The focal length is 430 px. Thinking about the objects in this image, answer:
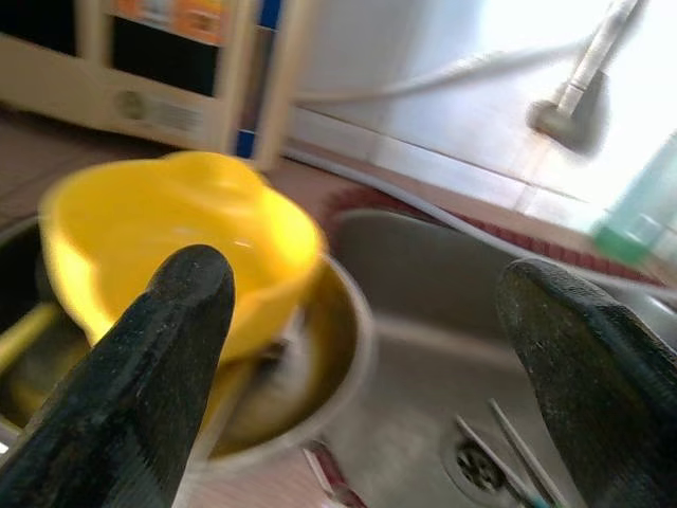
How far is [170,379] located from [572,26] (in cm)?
50.1

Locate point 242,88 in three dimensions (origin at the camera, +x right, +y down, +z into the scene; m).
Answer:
(-0.067, -0.112, 0.290)

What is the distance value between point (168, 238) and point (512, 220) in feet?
1.329

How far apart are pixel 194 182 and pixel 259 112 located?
0.098m

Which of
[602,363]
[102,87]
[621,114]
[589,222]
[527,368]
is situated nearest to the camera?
[602,363]

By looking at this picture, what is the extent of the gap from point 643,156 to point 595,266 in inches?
5.41

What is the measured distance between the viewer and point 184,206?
0.725ft

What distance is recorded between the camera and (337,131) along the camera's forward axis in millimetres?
474

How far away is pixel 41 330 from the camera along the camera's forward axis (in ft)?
0.519

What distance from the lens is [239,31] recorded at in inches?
10.66

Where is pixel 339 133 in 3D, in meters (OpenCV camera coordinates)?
(-0.003, -0.133, 0.475)

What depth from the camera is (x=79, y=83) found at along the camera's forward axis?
282 mm

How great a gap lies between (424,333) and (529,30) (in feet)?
1.106

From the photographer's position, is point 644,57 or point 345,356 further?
point 644,57

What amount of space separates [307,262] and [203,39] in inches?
7.03

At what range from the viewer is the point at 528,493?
0.385 metres

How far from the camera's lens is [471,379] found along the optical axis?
481 mm

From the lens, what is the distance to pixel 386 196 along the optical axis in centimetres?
43.1

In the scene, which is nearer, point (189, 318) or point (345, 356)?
point (189, 318)

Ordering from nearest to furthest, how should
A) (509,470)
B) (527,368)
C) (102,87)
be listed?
1. (527,368)
2. (102,87)
3. (509,470)

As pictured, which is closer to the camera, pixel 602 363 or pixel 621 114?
pixel 602 363

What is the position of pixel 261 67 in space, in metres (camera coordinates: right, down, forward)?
(-0.053, -0.125, 0.284)

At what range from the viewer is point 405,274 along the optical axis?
0.456 metres
